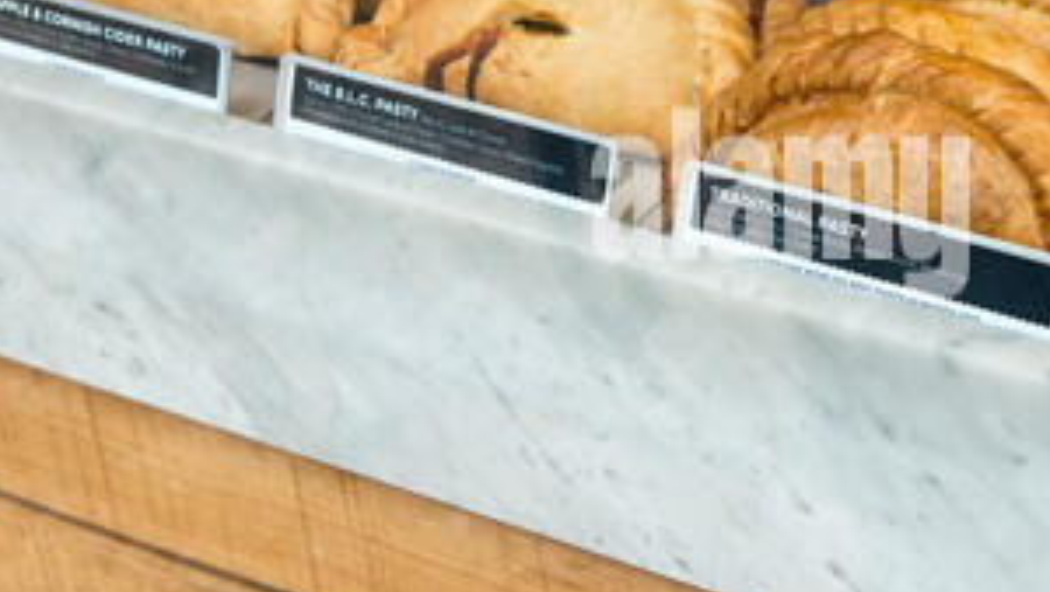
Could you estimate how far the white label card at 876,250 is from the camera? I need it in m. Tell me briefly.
Looking through the camera, the white label card at 876,250 is about 1.014 m away.
